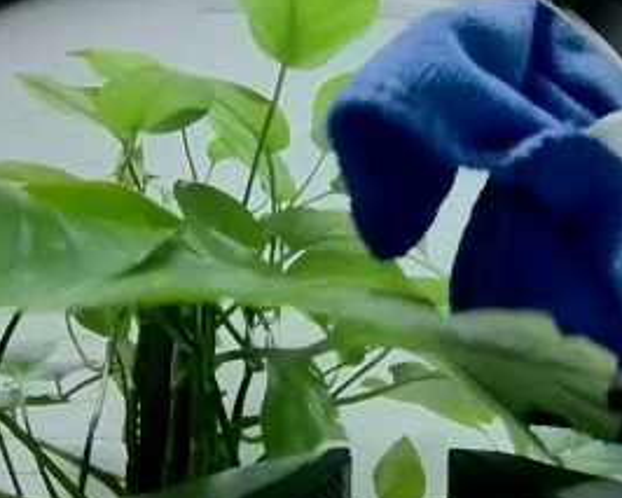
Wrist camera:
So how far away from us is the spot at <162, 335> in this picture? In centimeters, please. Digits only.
30.4
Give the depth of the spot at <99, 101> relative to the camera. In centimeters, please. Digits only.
22.8
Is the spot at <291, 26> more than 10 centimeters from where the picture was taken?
yep
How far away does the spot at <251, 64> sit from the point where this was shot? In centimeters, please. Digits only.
109.0
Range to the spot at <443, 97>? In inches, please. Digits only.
2.6
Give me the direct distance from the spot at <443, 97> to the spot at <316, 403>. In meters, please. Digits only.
0.235
